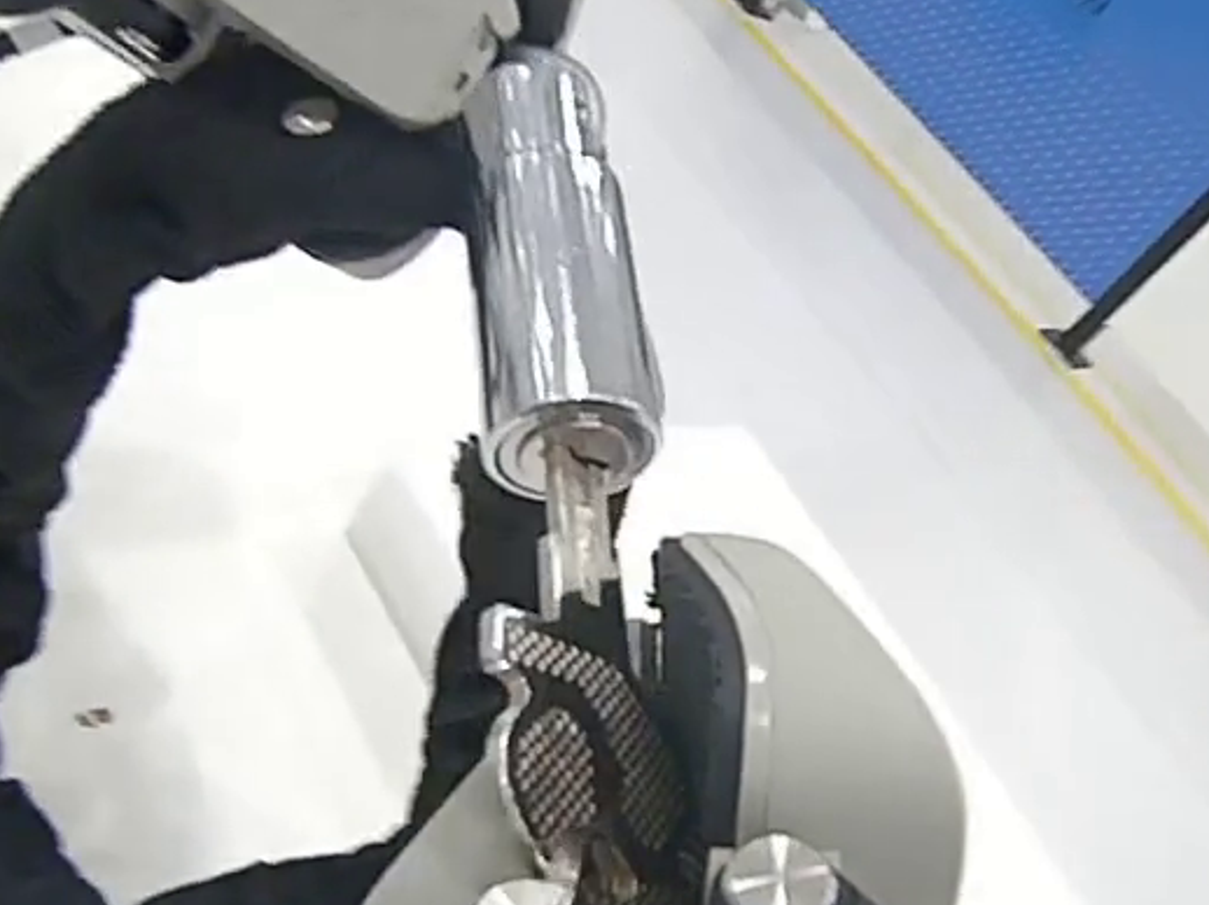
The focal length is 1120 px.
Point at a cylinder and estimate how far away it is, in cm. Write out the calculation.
Position in the image: (570, 365)
Edge pixels: (475, 277), (634, 269)
Span in pixels = sqrt((634 - 475)^2 + (277 - 269)^2) = 159 px
Physical span ≈ 1.8 cm
Depth = focal length * physical span / span in pixels = 1120 * 1.8 / 159 = 12.7 cm
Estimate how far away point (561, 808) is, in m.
0.11
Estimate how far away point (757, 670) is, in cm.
10.6
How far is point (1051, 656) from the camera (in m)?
1.95
